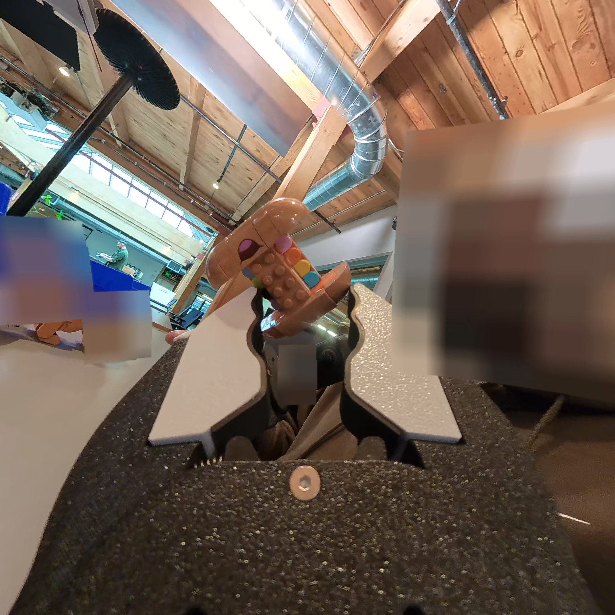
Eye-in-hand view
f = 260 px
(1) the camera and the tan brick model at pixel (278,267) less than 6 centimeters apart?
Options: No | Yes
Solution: No
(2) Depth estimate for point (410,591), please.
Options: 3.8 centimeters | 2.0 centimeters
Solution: 3.8 centimeters
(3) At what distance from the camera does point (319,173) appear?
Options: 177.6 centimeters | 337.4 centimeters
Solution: 337.4 centimeters
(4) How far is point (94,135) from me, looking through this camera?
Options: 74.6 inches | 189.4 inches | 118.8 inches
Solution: 189.4 inches
